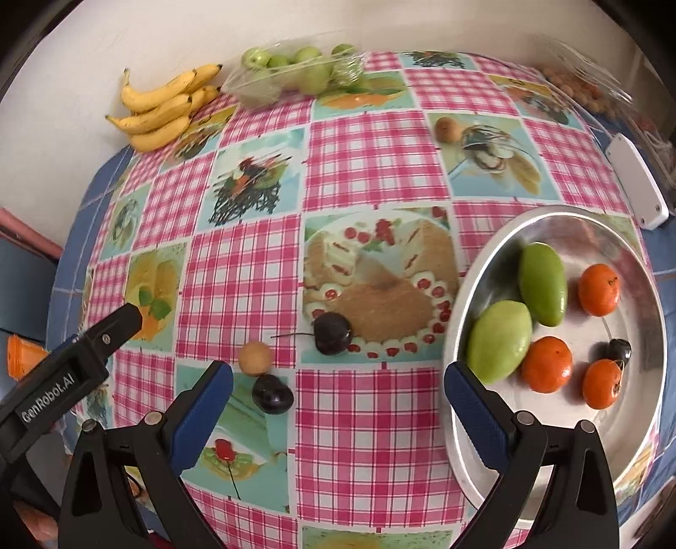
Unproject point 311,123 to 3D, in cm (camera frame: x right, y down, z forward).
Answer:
(-2.8, -18.4, 24.2)

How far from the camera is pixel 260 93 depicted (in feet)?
0.788

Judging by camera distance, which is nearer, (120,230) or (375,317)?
(375,317)

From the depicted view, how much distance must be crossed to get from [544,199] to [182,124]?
495 millimetres

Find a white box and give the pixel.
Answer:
(638, 186)

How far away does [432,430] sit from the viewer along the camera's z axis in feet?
0.469

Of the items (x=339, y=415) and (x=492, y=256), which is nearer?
(x=492, y=256)

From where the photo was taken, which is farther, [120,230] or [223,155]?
[120,230]

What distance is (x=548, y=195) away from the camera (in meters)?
0.165

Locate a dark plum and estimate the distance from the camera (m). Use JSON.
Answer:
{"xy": [273, 395], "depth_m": 0.151}

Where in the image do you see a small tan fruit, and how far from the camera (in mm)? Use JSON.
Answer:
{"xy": [254, 358], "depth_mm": 164}

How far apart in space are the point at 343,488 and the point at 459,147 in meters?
0.299

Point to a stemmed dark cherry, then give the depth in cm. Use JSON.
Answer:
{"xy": [333, 334], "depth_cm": 15.8}

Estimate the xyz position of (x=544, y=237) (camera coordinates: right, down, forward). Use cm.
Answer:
(15.2, -3.9, 14.1)

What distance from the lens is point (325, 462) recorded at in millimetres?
150

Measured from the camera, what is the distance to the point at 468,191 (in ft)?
0.600

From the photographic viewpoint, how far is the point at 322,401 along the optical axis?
6.49 inches

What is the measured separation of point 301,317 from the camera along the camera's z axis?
0.608ft

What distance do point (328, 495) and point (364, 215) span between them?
21.4 centimetres

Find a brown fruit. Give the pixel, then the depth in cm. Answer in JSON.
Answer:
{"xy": [448, 129], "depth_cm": 18.2}

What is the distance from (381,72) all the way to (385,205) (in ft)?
0.801

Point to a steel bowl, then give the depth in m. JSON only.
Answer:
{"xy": [473, 477], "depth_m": 0.103}

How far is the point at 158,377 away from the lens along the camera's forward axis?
199 millimetres
